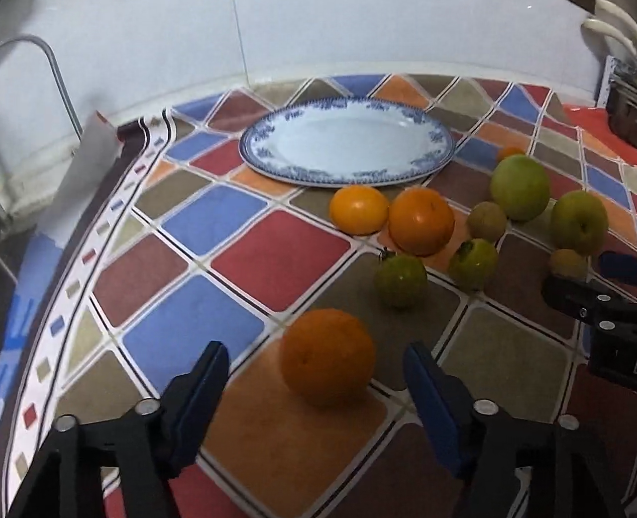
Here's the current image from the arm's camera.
**Question:** Where in the image can you see a blue-rimmed plate?
**Answer:** 269,161

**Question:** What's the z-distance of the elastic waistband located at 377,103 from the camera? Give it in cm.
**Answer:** Not visible

**Question:** Please give distance of the patchwork-patterned counter mat located at 238,267 from pixel 319,324. Give it in cm.
**Answer:** 9.0

